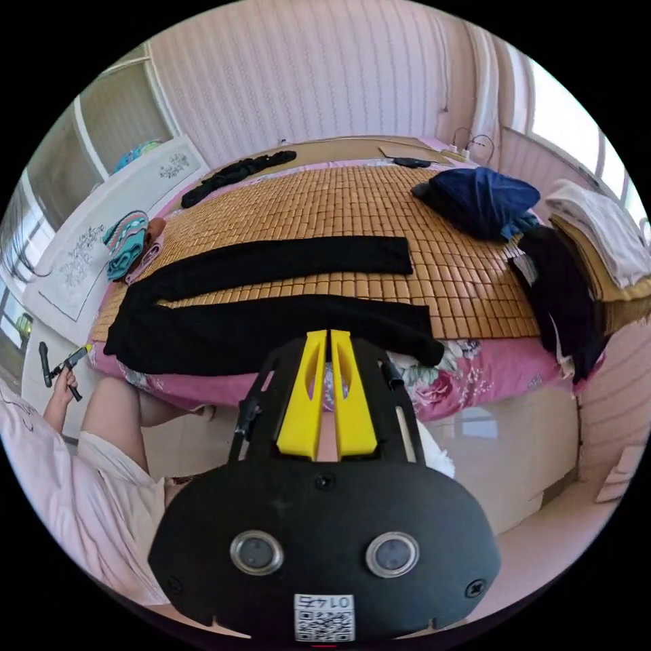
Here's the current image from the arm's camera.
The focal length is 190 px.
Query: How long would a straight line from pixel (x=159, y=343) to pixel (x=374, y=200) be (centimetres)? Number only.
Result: 71.7
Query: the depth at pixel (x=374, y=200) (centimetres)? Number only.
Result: 48.6
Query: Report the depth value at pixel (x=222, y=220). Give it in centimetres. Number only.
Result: 58.4
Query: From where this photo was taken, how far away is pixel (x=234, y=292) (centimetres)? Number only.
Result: 39.2
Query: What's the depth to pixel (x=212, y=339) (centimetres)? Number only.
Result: 34.0
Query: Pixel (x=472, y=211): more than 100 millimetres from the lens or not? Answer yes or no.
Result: Yes
